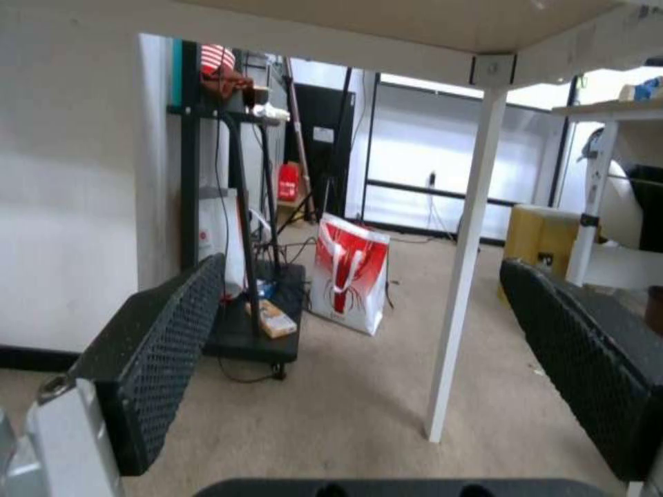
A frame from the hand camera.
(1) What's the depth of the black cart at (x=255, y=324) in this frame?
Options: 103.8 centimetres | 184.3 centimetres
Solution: 103.8 centimetres
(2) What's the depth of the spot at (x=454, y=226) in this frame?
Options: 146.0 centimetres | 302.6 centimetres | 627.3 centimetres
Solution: 302.6 centimetres
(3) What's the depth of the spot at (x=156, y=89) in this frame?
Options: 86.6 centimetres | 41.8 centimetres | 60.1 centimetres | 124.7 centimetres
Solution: 86.6 centimetres
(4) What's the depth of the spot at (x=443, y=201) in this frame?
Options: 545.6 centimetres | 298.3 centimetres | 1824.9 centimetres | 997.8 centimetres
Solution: 298.3 centimetres
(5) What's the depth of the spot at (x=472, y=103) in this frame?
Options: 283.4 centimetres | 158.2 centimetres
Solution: 283.4 centimetres
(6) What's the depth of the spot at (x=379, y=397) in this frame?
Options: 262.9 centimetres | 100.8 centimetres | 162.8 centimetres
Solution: 100.8 centimetres
